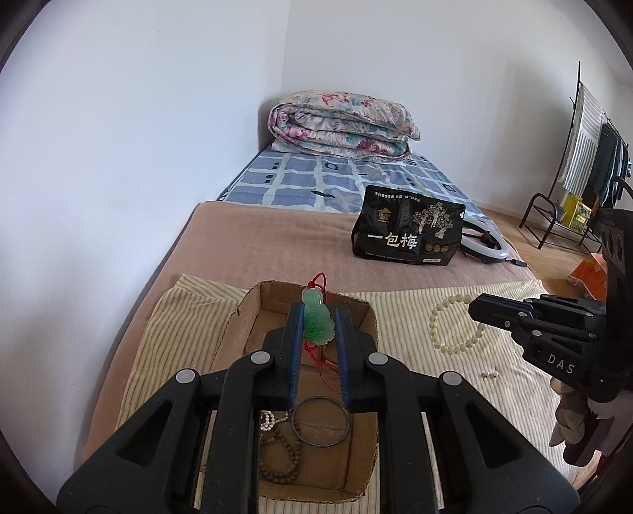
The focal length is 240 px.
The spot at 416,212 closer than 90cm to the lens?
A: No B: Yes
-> B
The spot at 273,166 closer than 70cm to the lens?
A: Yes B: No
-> B
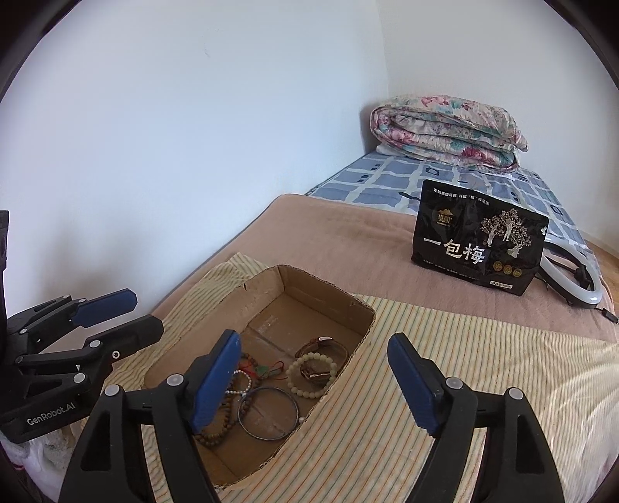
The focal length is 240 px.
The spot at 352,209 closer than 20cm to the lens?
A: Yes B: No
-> B
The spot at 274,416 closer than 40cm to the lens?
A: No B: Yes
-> B
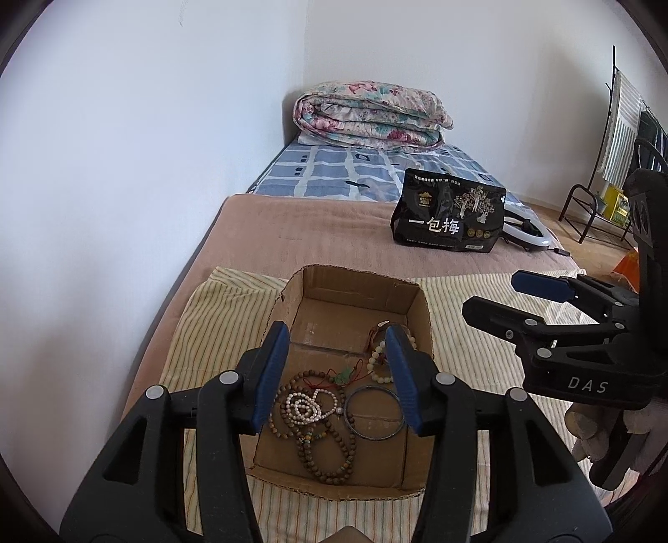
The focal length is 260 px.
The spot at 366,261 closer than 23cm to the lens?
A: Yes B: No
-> B
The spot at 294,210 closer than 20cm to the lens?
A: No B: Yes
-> A
